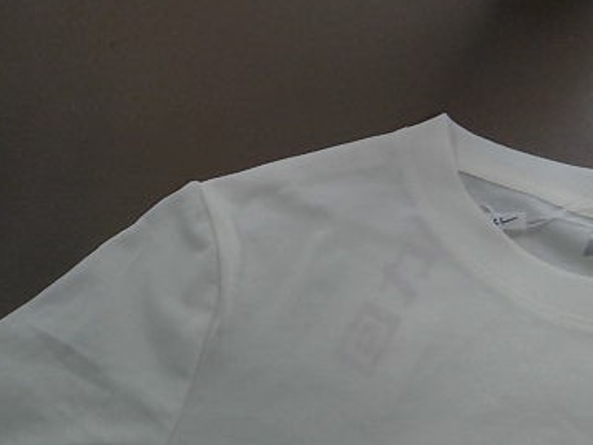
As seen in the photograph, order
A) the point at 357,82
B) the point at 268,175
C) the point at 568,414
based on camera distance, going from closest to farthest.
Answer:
the point at 568,414
the point at 268,175
the point at 357,82

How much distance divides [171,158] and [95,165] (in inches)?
1.52

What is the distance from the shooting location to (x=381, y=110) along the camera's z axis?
400 millimetres

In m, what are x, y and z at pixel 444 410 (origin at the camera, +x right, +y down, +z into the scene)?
(0.063, 0.081, 0.331)

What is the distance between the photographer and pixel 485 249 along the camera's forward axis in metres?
0.363

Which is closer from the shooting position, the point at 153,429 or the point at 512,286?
the point at 153,429

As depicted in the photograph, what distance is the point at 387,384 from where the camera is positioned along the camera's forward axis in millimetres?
336

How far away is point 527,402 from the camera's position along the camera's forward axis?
0.332 meters

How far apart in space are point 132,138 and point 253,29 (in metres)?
0.094

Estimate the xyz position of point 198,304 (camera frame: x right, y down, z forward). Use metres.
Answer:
(-0.045, 0.038, 0.355)

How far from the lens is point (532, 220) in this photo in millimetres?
369

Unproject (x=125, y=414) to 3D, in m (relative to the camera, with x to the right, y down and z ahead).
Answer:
(-0.074, 0.083, 0.335)

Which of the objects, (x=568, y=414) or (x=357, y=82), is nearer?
(x=568, y=414)

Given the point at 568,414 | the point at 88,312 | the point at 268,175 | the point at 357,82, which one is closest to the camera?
the point at 568,414

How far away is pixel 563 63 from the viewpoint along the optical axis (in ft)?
1.343

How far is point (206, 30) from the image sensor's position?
1.400ft

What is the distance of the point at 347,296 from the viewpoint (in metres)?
0.355

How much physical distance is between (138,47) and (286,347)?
19.0 cm

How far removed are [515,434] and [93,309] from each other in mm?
195

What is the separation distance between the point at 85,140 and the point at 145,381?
13.3 cm

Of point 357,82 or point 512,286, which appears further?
point 357,82

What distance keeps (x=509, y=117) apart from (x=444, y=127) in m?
0.036

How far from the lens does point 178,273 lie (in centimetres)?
36.2
